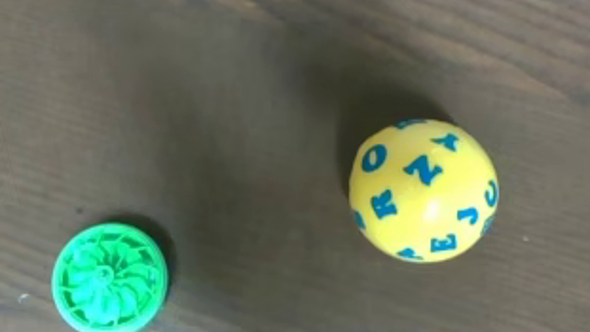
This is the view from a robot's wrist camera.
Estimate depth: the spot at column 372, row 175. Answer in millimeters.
272 mm

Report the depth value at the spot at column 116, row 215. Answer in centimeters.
30 cm

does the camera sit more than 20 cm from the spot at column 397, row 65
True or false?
True

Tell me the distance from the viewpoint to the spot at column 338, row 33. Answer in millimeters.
348 mm

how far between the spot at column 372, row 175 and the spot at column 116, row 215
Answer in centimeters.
13 cm

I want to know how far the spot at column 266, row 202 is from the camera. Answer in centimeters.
31 cm

